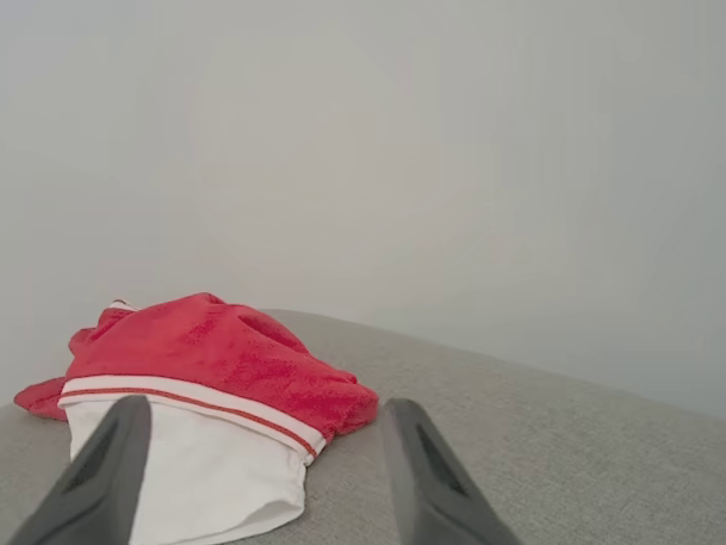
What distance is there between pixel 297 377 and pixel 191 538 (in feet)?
0.356

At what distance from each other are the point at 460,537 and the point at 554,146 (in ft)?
1.655

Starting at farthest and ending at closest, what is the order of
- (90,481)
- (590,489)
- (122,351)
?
(122,351) → (590,489) → (90,481)

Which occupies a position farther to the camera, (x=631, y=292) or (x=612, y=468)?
(x=631, y=292)

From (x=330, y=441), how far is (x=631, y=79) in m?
0.363

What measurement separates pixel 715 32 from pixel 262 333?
36.7cm

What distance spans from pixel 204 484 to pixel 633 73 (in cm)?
43.0

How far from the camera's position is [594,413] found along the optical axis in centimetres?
32.0

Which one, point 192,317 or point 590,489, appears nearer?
point 590,489

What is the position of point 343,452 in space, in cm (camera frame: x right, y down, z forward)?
(-1.0, 9.6, 30.7)

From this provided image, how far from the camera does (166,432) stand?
30.7cm

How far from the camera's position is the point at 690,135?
485 millimetres

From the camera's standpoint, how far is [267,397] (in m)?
0.317

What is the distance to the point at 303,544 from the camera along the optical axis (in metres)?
0.244

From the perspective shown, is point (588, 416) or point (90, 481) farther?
point (588, 416)

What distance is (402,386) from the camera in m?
0.371

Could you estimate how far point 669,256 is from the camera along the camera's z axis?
0.519m

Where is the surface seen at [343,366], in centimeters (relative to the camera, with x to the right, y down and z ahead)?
(-1.3, 6.6, 41.6)

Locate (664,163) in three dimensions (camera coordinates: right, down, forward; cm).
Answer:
(22.6, -8.0, 50.1)

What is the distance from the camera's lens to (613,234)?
53.7cm

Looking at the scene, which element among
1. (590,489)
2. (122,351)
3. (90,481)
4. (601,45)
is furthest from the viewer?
(601,45)

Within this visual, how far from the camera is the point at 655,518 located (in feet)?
0.778

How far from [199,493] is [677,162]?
1.407ft
